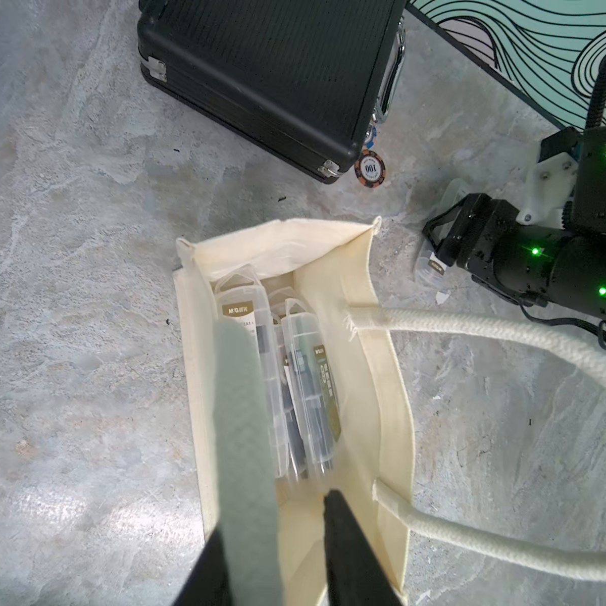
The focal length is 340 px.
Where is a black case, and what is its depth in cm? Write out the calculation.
Position in the image: (277, 66)
Edges: (165, 91), (379, 91)
Size in the image = 379 - 165 = 214 px
Physical size ~ 20.3 cm
Distance from the camera = focal length * physical size / size in the image = 340 * 20.3 / 214 = 32.3 cm
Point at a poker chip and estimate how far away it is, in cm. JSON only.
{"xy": [371, 169], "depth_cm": 39.9}
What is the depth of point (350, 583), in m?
0.06
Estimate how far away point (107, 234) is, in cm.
29.9
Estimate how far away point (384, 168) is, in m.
0.41
